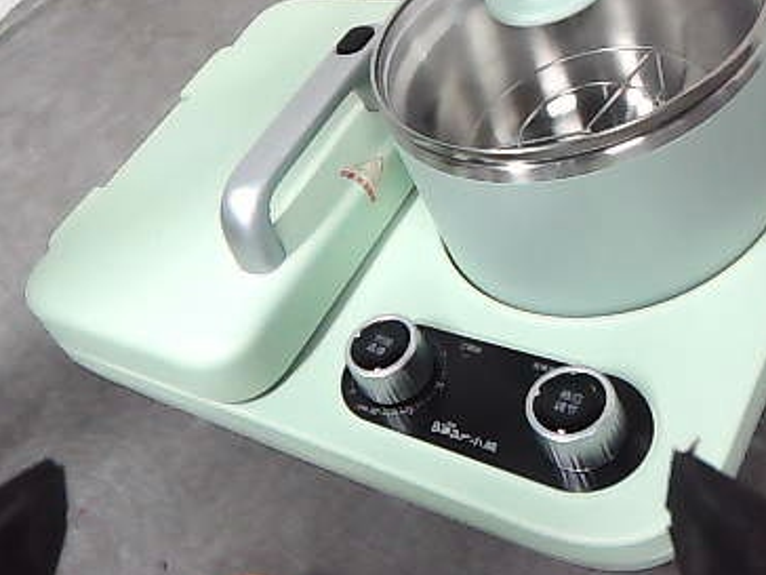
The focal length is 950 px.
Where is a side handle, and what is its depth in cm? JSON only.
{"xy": [249, 226], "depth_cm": 41.4}
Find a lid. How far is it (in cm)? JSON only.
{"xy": [590, 30], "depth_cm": 34.8}
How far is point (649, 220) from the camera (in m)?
0.345
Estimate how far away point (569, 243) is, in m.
0.355
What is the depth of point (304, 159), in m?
0.450
